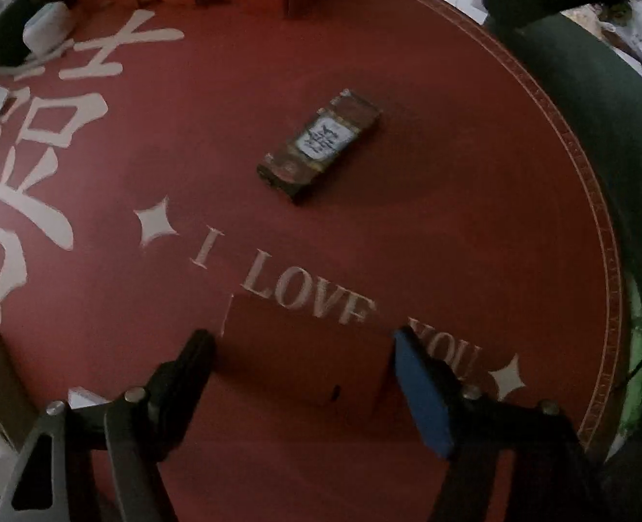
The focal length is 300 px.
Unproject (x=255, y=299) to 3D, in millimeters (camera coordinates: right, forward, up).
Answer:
(-25, 113, -15)

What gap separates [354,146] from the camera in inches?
5.44

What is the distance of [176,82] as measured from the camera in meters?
0.143

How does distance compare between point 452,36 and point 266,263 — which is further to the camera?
point 452,36

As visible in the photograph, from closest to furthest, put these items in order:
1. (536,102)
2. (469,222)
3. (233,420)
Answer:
(233,420), (469,222), (536,102)

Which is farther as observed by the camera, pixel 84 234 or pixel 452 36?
pixel 452 36

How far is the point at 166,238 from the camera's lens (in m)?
0.125

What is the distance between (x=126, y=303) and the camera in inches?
4.66

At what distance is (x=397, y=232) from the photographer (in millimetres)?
131

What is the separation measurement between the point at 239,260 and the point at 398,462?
118 millimetres

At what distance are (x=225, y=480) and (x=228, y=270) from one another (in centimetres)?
10.0

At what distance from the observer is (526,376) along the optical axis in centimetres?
12.1

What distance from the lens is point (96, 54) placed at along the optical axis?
0.496 feet

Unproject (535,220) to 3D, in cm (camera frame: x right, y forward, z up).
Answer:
(12.3, 13.7, 2.2)

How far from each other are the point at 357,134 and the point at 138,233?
115mm

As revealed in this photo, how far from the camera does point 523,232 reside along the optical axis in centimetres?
13.5

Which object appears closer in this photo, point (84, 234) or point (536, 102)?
point (84, 234)

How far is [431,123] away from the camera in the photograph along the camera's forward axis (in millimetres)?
144

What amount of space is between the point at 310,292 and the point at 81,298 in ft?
0.391

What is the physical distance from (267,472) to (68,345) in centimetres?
12.1

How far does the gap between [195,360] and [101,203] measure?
0.348 feet

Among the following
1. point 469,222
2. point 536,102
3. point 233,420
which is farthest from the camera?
point 536,102

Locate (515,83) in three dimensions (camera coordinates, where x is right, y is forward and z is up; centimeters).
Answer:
(14.9, 15.9, 13.1)
